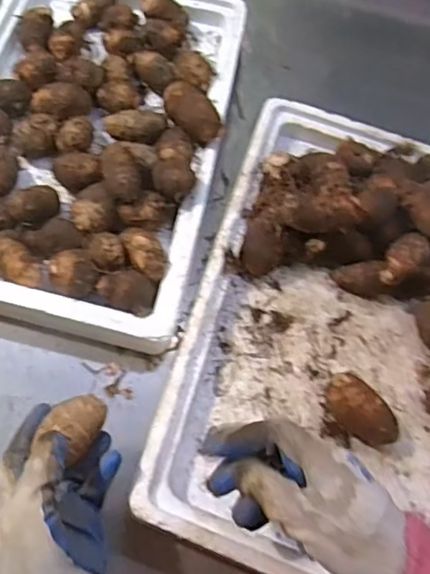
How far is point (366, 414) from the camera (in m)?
0.489
